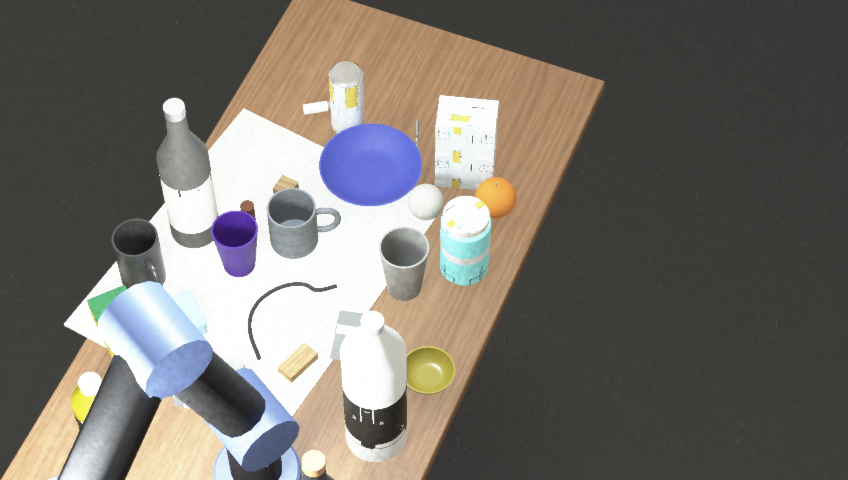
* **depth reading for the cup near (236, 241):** 8.9 ft.
